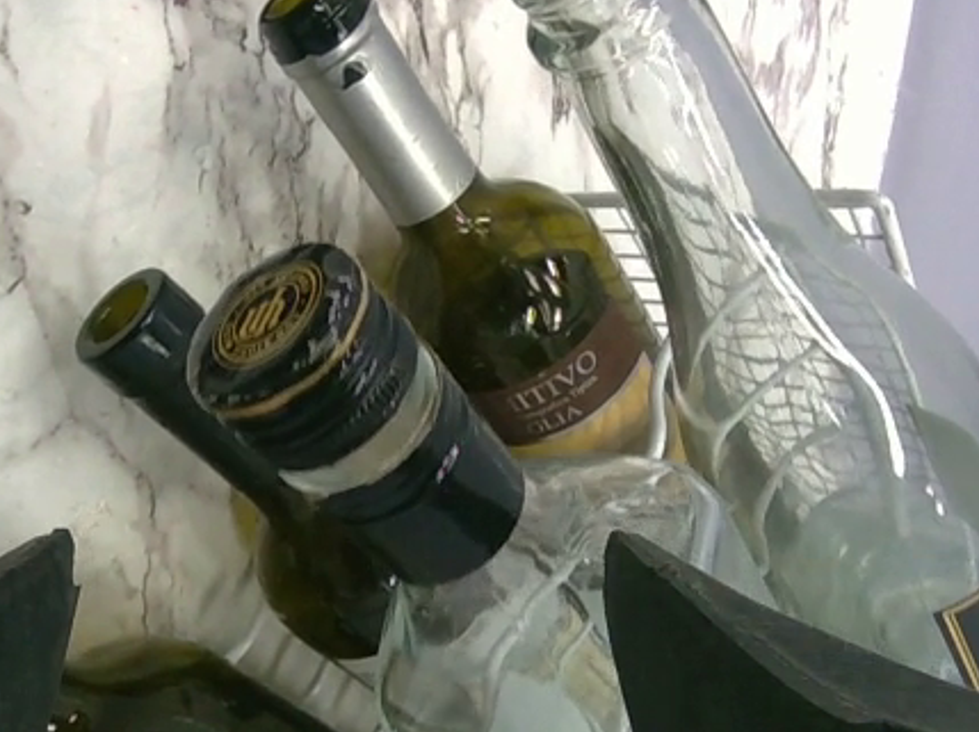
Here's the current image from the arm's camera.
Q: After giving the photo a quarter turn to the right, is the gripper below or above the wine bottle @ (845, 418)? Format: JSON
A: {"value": "above"}
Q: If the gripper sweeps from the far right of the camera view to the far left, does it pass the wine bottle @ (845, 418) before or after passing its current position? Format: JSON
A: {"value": "before"}
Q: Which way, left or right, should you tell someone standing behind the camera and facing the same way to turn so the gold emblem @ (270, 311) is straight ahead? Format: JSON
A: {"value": "left"}
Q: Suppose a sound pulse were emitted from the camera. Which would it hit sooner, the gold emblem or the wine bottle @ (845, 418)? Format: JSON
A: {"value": "the gold emblem"}
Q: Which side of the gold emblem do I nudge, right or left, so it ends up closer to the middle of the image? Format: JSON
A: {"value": "left"}
